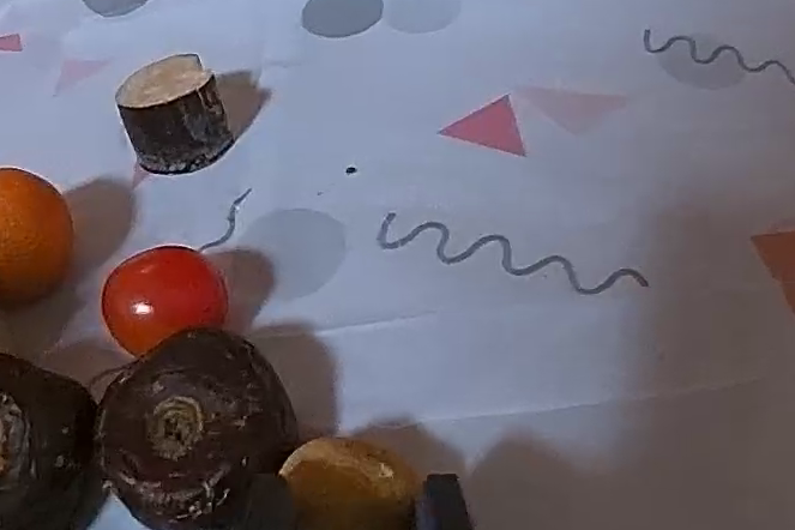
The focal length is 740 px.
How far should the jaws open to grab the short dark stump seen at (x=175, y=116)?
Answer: 0.031 m
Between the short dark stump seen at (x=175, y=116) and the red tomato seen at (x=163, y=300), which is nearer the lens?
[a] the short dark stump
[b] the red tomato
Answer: [b]
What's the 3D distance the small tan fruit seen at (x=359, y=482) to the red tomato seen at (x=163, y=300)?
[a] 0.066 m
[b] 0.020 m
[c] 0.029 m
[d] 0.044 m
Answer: [a]
